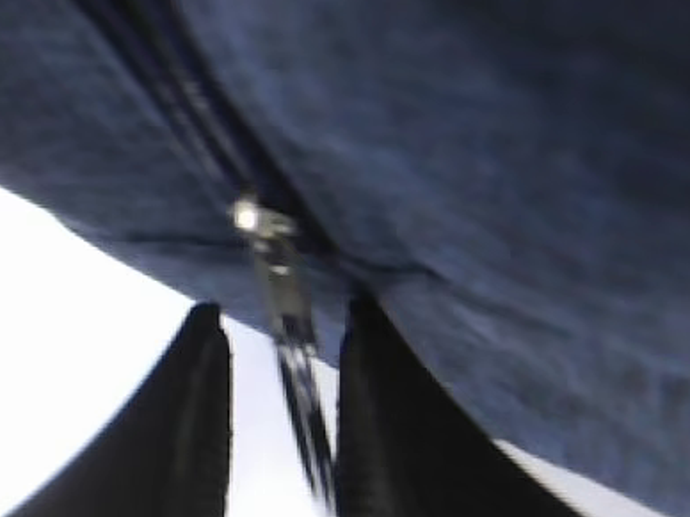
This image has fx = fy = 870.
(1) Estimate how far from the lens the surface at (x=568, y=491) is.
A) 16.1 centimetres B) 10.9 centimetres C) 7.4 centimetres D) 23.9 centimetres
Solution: A)
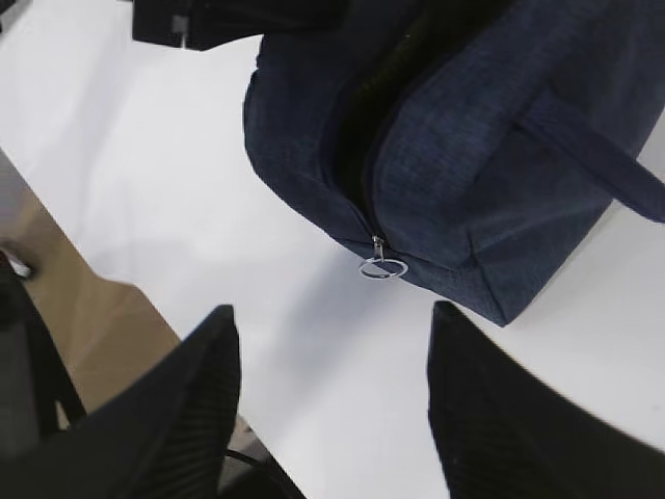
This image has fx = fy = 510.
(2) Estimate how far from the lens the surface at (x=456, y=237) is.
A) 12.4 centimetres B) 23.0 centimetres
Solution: B)
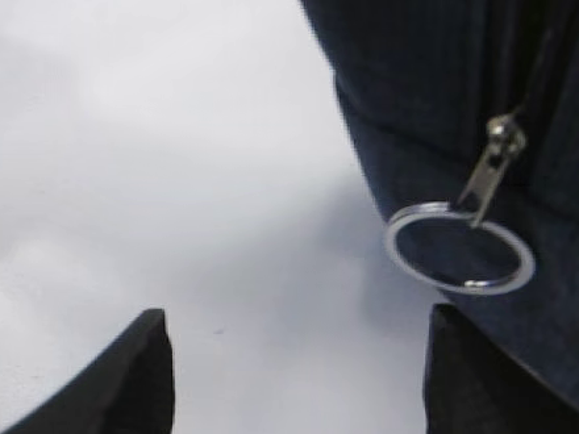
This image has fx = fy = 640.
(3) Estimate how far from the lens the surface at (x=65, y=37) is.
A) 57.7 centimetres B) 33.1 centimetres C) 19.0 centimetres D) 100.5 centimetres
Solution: B)
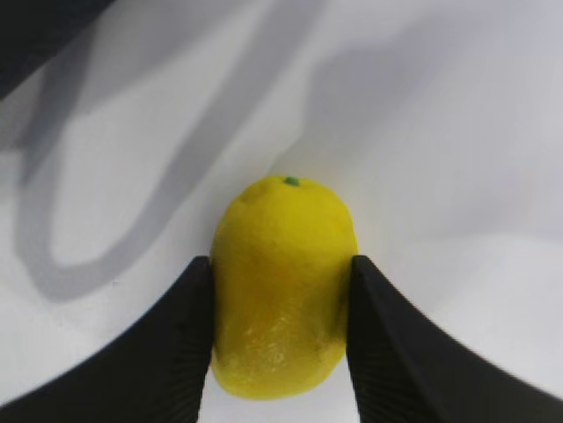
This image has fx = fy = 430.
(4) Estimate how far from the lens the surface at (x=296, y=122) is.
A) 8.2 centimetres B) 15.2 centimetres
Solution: B)
